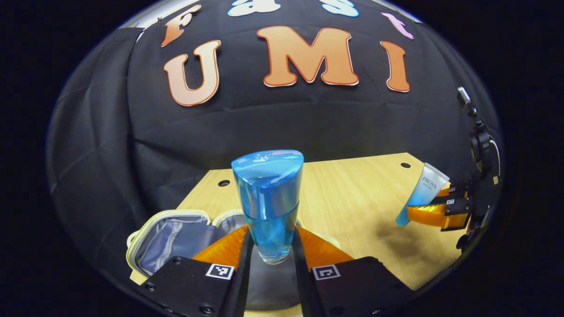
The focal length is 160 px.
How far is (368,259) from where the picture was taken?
6.2 centimetres

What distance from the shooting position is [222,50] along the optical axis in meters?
0.44

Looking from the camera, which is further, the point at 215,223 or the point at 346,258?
the point at 215,223

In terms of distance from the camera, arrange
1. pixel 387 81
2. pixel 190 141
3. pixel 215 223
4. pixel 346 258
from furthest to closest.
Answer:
1. pixel 190 141
2. pixel 387 81
3. pixel 215 223
4. pixel 346 258

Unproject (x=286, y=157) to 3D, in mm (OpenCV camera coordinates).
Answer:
(3, -1, 92)

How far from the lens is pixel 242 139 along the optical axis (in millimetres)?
676

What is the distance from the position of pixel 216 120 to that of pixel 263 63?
0.34m

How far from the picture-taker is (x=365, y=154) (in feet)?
2.37

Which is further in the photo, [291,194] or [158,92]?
[158,92]

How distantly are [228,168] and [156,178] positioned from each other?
491 mm

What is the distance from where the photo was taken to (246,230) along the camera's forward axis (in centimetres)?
12.7

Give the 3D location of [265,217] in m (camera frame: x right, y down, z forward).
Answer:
(-0.010, 0.040, 0.085)

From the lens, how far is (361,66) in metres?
0.46

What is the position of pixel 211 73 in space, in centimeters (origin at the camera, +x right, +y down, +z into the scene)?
(-28.4, -39.8, 48.8)

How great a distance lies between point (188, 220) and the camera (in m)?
0.38

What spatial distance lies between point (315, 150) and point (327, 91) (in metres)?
0.31

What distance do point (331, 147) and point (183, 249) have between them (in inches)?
28.95

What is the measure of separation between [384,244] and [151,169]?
45.11 inches

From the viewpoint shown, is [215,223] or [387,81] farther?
[387,81]

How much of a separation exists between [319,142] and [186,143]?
2.193 ft

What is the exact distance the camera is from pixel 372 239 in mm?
308

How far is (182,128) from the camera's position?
0.63m

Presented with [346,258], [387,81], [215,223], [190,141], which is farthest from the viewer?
[190,141]
